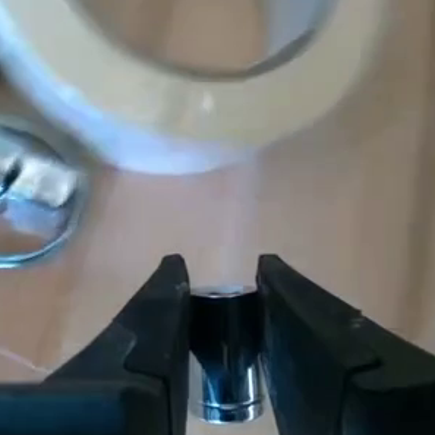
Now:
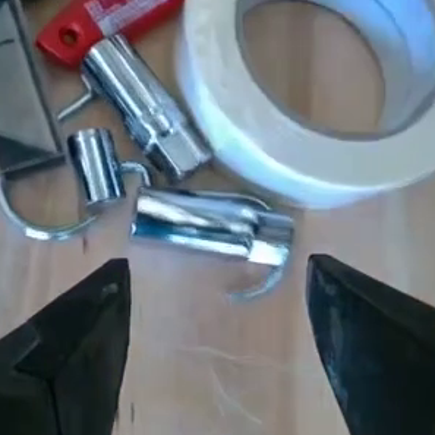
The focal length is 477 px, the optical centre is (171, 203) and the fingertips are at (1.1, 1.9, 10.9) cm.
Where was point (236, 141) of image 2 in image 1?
[17, 46]
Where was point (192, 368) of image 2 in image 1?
out of view
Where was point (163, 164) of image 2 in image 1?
out of view
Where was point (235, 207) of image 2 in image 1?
out of view
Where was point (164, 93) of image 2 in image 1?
out of view
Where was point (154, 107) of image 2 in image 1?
out of view
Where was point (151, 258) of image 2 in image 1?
out of view
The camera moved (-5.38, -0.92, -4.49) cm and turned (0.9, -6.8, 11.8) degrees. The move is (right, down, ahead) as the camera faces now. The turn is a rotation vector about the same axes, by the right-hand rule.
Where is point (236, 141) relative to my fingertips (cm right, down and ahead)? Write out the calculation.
In image 1: (17, 46)
Lens distortion: small
Corrected for the turn = (17, 46) rotated by (-0.9, 6.8, -11.8) degrees = (51, 87)
Parallax in x = 51 − 236 = -185 px
Pixels from centre = 51 − 171 = -120 px
Depth = (focal length × move right − pixels from centre × move ahead) / parallax = (477 × (-5.38) − (-120) × (-4.49)) / (-185) = (-2566.26 − 538.8) / (-185) = -3105.06 / (-185) = 16.8 cm
Right of the camera = (x − centre x) × depth / focal length = (236 − 171) × 16.8 / 477 = 2.3 cm
Down from the camera = (y − centre y) × depth / focal length = (141 − 203) × 16.8 / 477 = -2.2 cm
From the fingertips = (right, down, depth) − fingertips = (2.3, -2.2, 16.8) − (1.1, 1.9, 10.9) = (1.2, -4.1, 5.9) cm
Between the fingers? no
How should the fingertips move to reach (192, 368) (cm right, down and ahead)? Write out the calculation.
In image 1: out of view, so can't triangulate
Depth ≈ 17.3 cm
Right of the camera = (x − centre x) × depth / focal length = (192 − 171) × 17.3 / 477 = 0.8 cm
Down from the camera = (y − centre y) × depth / focal length = (368 − 203) × 17.3 / 477 = 6.0 cm
From the fingertips = (right, down, depth) − fingertips = (0.8, 6.0, 17.3) − (1.1, 1.9, 10.9) = (-0.3, 4.1, 6.4) cm
Between the fingers? no
